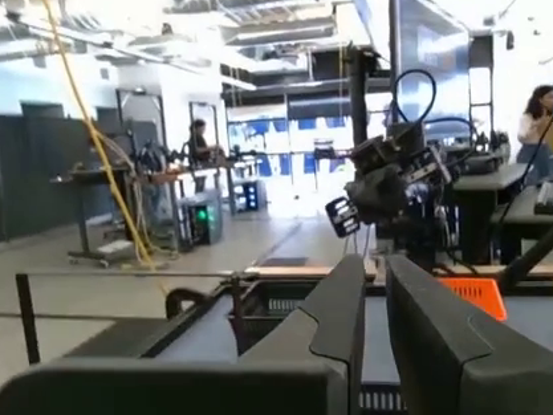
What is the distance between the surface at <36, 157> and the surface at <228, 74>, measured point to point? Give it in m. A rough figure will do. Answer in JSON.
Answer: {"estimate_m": 2.2}
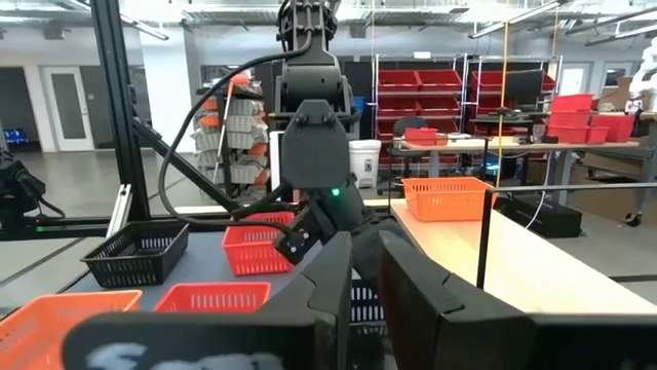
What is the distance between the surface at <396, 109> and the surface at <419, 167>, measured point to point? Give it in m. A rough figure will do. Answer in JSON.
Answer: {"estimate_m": 0.7}
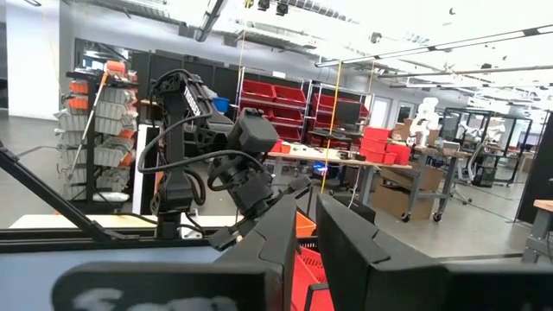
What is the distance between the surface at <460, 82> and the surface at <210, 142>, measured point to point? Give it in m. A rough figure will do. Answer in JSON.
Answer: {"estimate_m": 5.8}
